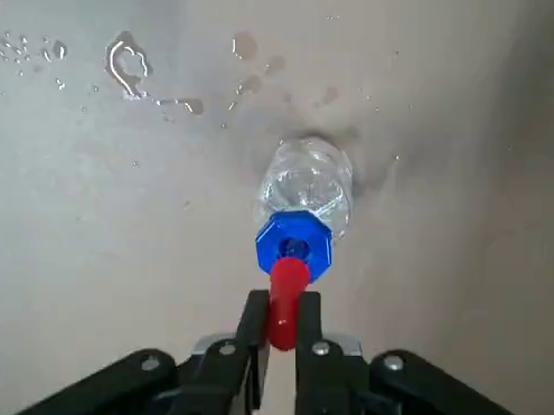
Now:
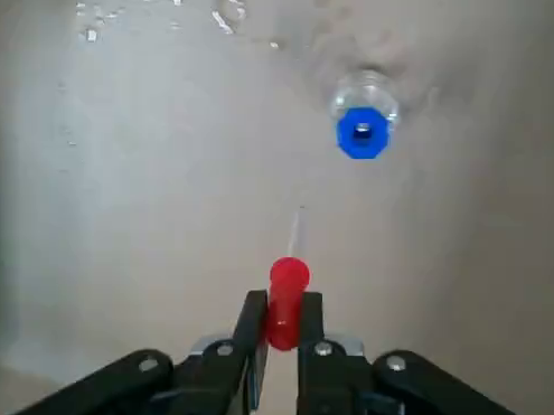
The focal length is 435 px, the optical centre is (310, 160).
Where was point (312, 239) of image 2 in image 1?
hidden
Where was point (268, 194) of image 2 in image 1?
[195, 289]
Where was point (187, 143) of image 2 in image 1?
[88, 230]
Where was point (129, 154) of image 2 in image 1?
[15, 245]
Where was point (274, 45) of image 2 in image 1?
[189, 107]
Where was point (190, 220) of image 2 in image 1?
[100, 322]
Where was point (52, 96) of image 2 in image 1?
out of view
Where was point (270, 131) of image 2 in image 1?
[191, 214]
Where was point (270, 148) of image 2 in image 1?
[193, 234]
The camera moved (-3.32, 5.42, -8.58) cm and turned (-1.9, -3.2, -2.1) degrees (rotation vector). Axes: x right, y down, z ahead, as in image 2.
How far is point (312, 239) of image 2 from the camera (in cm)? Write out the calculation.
Match in image 1: hidden, so can't triangulate
Estimated depth ~ 44.7 cm
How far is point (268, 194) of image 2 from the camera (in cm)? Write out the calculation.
Match in image 1: (195, 289)
Lens distortion: small
Without the rotation = (195, 289) rotated by (1.9, 3.2, 2.1) degrees = (217, 268)
Shift in y = 268 - 194 = 74 px
Pixels from centre = 268 - 160 = 108 px
Depth = (focal length * move down - pixels from centre * move ahead) / shift = (435 * 5.42 - 108 * (-8.58)) / 74 = (2357.7 - (-926.64)) / 74 = 3284.34 / 74 = 44.4 cm
